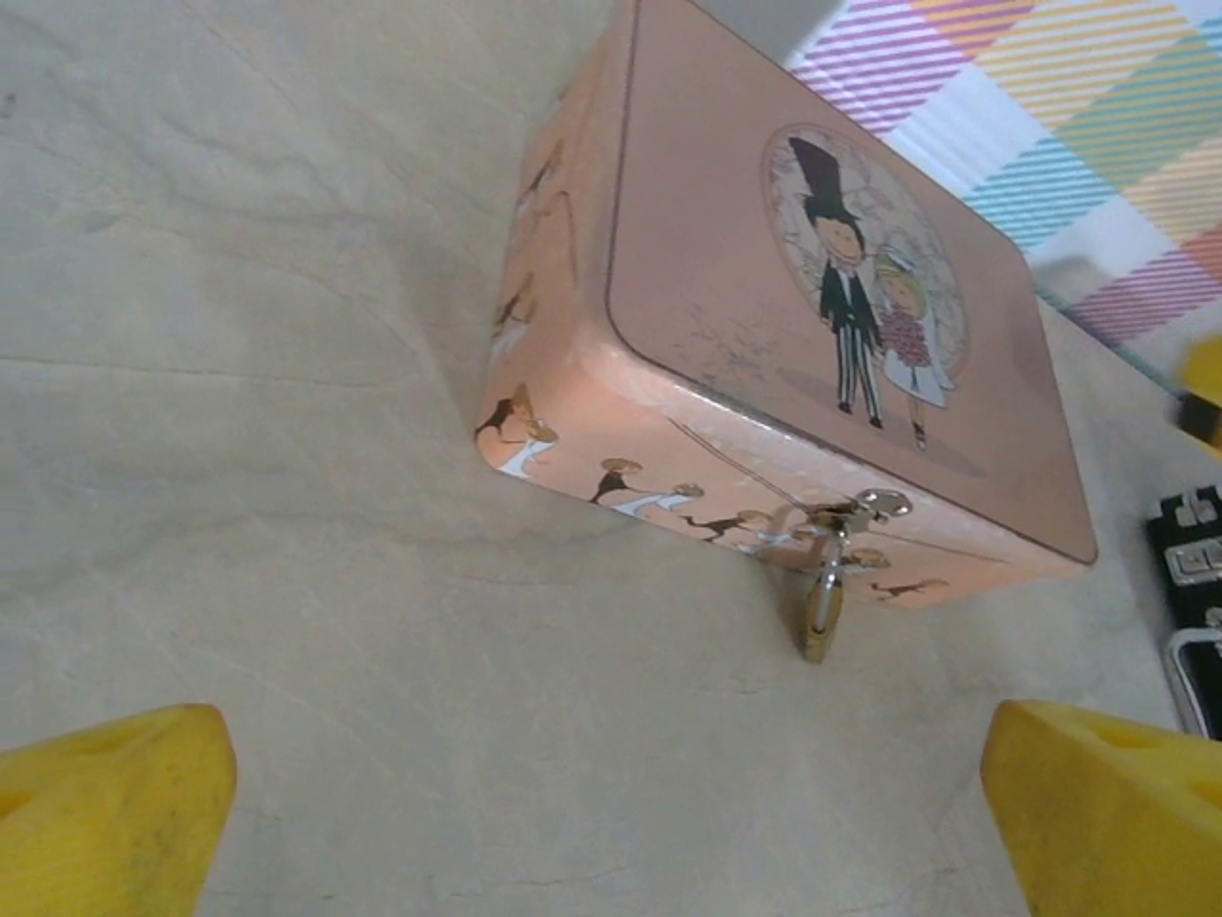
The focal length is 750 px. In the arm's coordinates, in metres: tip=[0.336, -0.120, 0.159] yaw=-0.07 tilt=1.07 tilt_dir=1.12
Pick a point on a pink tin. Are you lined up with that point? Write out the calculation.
Pink tin: pixel (802, 344)
Going straight down, the gripper lands at: (302, 806)
Error right in the picture ≈ 0.109 m
Error up in the picture ≈ 0.135 m
Picture right, in the arm's axes = (cos(yaw), sin(yaw)) = (cos(-0.07), sin(-0.07)) = (0.998, -0.070)
Picture up, in the arm's axes = (-sin(yaw), cos(yaw)) = (0.070, 0.998)
Move = error right × picture right + error up × picture up = 0.109 × (0.998, -0.070) + 0.135 × (0.070, 0.998) = (0.118, 0.127) m
Goal = tip + move = (0.336, -0.120) + (0.118, 0.127) = (0.454, 0.007) m
Distance to move = √(0.118² + 0.127²) = 0.173 m
Lined up (within 0.02 m)? 0.173 ≥ 0.02, so no
